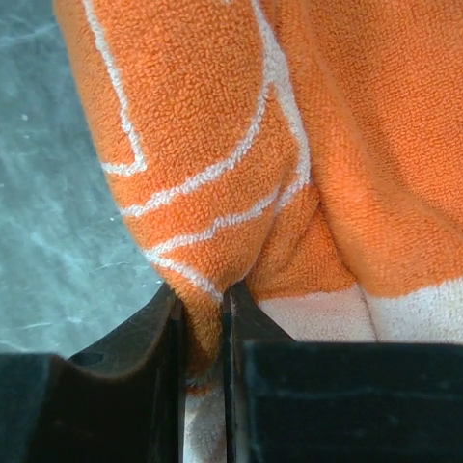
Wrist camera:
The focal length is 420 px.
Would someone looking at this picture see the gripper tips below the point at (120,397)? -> No.
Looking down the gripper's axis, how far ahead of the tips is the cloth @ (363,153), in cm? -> 2.6 cm.
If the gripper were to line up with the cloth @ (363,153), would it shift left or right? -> Right.
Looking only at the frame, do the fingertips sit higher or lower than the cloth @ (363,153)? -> Lower.
